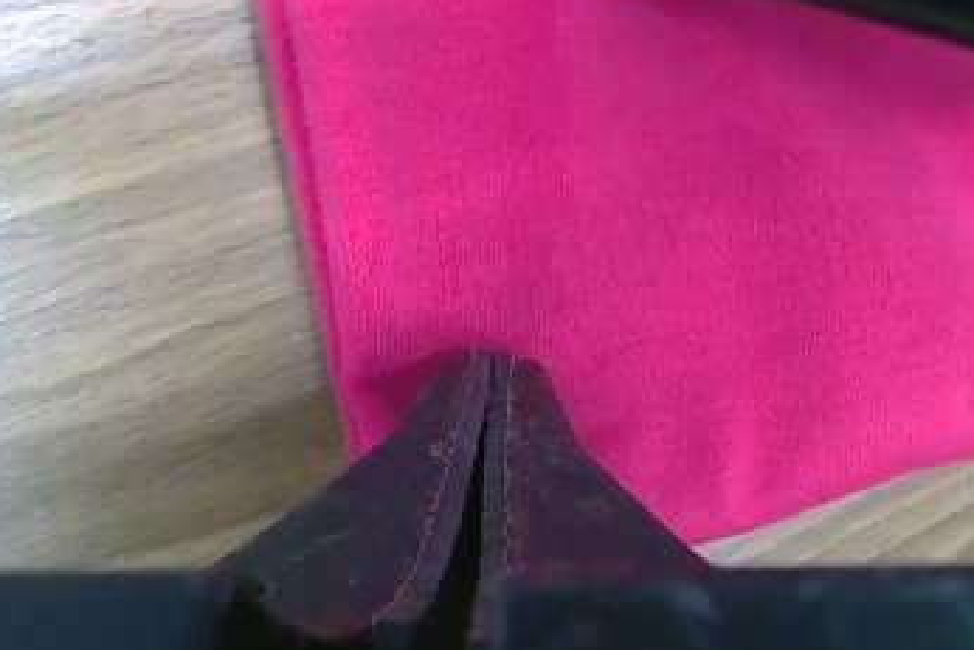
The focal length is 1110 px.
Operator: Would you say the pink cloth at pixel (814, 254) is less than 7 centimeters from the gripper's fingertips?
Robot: yes
